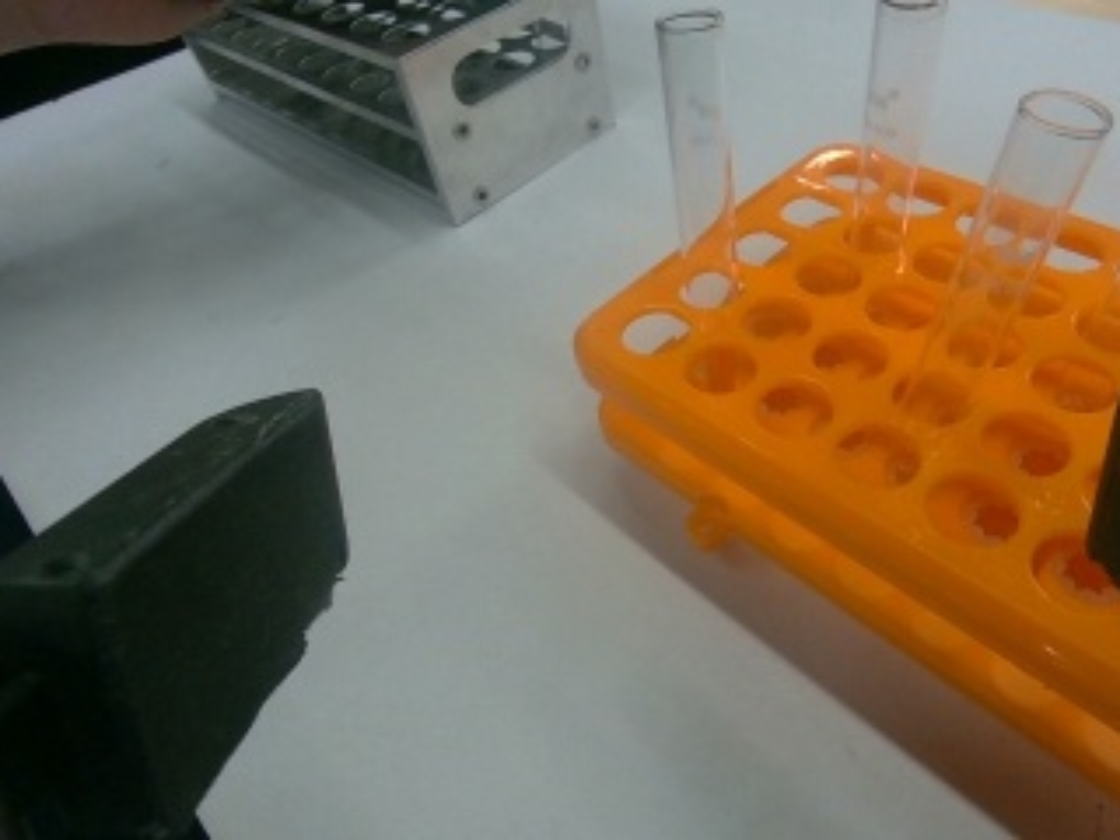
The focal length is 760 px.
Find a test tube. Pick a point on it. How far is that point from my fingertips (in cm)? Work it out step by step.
Where the fingertips would meet: at (720, 464), depth ~ 11.2 cm
Test tube: at (1062, 124), depth ~ 12.1 cm
Ahead = object depth - fingertip depth = 12.1 - 11.2 = 0.9 cm
Right of the fingertips ~ 5.5 cm
Down from the fingertips ~ -5.4 cm
Distance = sqrt(ahead**2 + right**2 + down**2) = sqrt(0.9**2 + 5.5**2 + (-5.4)**2) = 7.8 cm
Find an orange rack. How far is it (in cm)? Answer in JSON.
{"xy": [747, 376], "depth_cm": 19.0}
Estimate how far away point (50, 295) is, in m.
0.334
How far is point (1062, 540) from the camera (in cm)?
14.7
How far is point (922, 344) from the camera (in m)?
0.184
